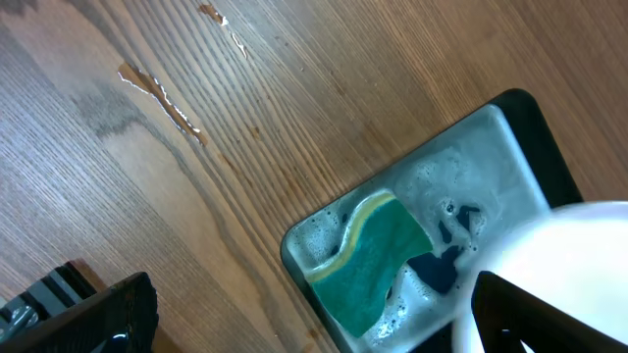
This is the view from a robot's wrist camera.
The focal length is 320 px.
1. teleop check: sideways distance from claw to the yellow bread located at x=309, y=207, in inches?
not found
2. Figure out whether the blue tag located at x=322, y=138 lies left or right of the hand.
not in this picture
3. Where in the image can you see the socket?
socket not visible
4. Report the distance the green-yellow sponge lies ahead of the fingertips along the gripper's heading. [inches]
5.7 inches
